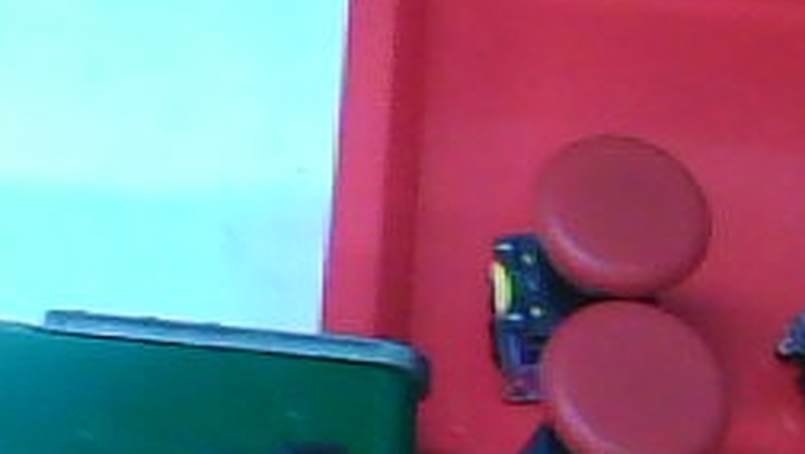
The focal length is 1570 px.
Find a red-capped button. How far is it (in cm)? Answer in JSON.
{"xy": [630, 378], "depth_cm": 31.2}
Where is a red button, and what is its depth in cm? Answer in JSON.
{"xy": [624, 219], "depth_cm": 33.1}
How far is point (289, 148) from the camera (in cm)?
43.2
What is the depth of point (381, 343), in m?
0.321
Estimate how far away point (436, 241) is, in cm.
41.0
